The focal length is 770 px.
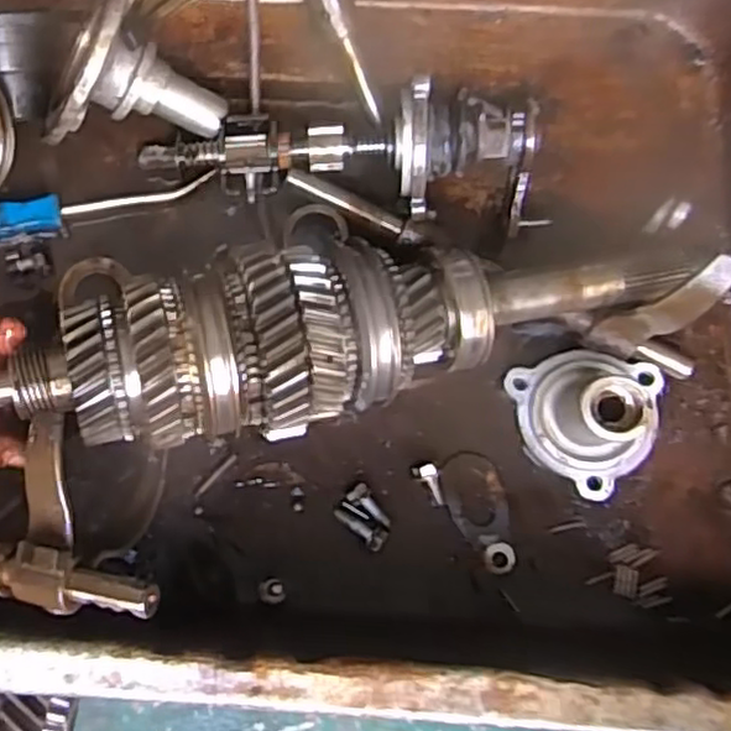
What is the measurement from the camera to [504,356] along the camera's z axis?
49.6 cm

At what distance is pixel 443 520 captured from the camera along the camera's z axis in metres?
0.465

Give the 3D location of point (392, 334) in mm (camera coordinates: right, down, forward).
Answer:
(8, -18, 417)

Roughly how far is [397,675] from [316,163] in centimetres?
28.1

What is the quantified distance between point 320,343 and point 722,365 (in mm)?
266

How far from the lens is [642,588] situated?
475 millimetres

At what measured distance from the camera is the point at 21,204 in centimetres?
43.4

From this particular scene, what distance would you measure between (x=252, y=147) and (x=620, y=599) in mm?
330

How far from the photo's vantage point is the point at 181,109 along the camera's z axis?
44.5cm

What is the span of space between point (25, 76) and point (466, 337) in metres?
0.298

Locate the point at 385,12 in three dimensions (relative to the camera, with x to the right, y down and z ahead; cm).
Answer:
(0.7, -23.5, 51.1)

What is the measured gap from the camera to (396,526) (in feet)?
1.497

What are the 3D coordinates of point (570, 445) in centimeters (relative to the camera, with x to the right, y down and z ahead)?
(10.9, 4.3, 48.1)

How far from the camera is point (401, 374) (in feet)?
1.366

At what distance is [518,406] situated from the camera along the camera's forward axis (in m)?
0.488

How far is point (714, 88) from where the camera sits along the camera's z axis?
0.542 meters
